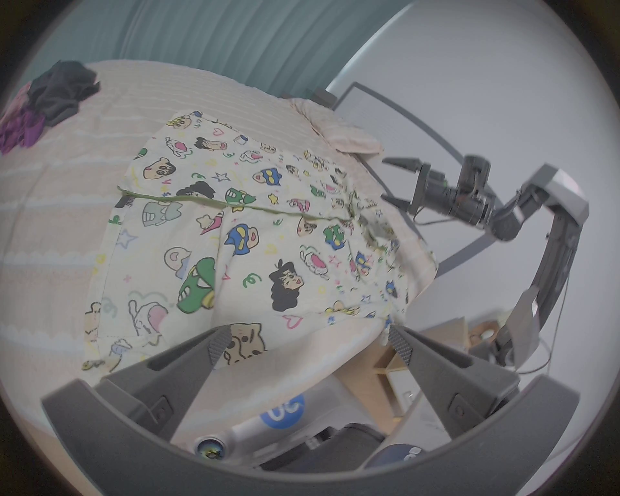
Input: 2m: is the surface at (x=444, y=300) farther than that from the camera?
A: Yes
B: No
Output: B
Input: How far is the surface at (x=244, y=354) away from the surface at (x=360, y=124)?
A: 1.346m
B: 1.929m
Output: A
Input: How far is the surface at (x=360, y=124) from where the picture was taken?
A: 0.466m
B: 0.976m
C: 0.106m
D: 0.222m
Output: B
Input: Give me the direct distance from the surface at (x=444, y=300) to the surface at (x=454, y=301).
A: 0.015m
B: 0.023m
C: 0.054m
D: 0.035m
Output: C
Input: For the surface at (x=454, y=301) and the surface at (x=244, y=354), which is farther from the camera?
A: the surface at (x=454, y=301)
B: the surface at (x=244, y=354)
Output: A
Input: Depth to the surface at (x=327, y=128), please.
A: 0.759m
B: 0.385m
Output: A
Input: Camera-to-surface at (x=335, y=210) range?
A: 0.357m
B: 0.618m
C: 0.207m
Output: A
